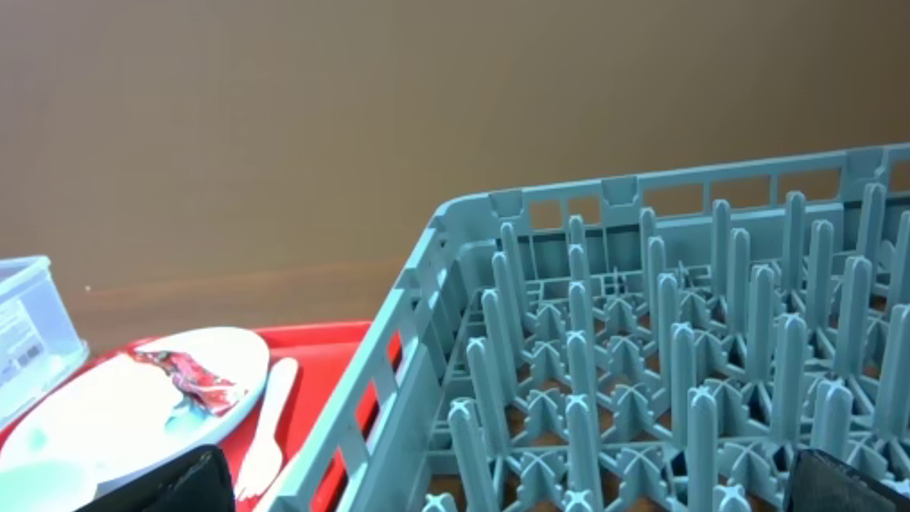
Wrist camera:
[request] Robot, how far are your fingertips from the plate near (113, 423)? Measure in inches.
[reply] 17.1 in.
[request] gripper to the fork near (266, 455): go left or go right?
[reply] Left.
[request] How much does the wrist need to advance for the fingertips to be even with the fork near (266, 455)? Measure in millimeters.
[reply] 217 mm.
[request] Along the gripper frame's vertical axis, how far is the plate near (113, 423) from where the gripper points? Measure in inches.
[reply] 8.1 in down.
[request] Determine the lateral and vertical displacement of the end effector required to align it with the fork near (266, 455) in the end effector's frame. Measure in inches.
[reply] 6.3 in left, then 7.8 in down.
